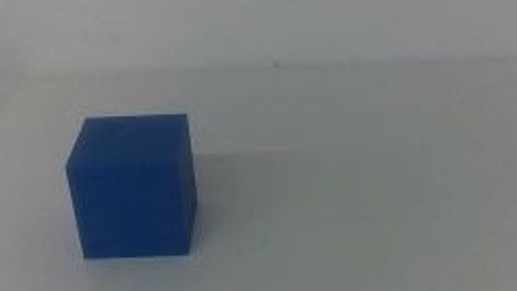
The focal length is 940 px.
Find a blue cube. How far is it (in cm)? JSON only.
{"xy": [131, 156], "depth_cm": 41.1}
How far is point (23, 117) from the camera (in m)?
0.58
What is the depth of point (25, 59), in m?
0.62
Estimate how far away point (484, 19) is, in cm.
59.6
